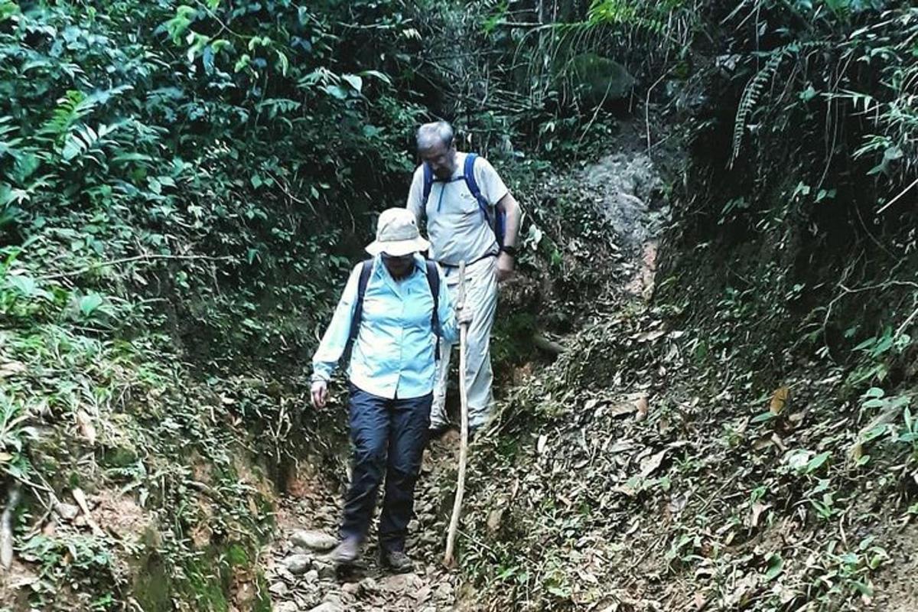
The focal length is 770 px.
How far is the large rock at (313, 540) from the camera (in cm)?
561.3
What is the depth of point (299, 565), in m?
5.30
